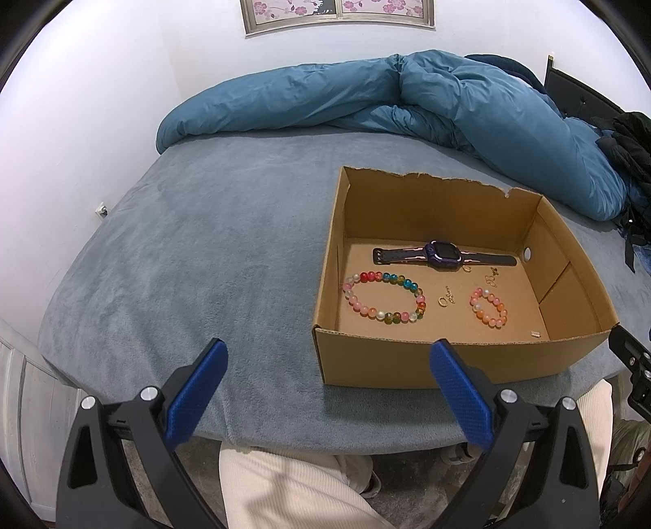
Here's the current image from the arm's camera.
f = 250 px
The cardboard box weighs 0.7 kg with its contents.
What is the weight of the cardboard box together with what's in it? The box and its contents weigh 0.7 kg.
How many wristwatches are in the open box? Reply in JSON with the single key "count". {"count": 1}
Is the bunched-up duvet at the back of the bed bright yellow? No, the duvet is blue.
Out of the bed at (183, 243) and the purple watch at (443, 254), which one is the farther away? bed
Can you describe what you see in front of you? An open cardboard box holding a watch, beaded bracelets and a few tiny pieces of jewellery sits on a grey-covered bed with a bunched blue duvet behind it.
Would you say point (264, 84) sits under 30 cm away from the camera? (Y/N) N
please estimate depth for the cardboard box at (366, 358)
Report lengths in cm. 16.5
